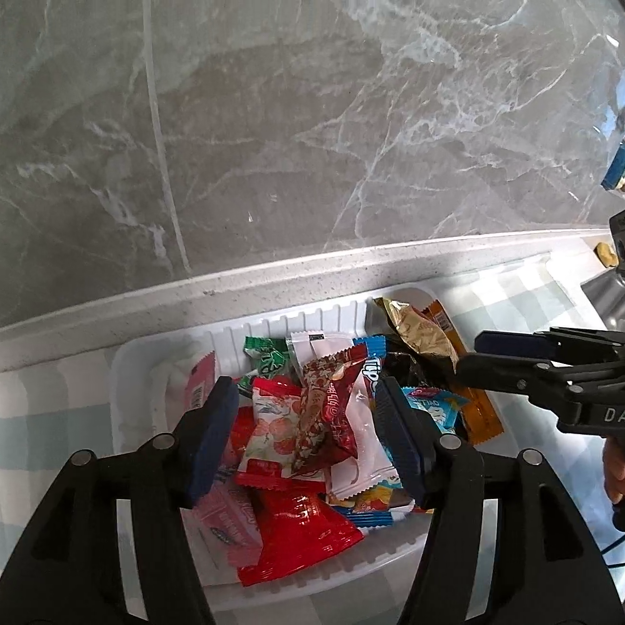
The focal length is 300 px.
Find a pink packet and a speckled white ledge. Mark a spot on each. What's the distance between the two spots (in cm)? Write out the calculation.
Pink packet: at (353, 476), depth ≈ 13.2 cm
Speckled white ledge: at (265, 287), depth ≈ 21.4 cm
Offset across the image ≈ 11.4 cm
Depth offset = 21.4 - 13.2 = 8.2 cm
Distance = sqrt(offset across the image^2 + depth offset^2) = sqrt(11.4^2 + 8.2^2) = 14.0 cm
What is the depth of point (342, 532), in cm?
13.5
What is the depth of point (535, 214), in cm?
27.9
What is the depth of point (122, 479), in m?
0.060
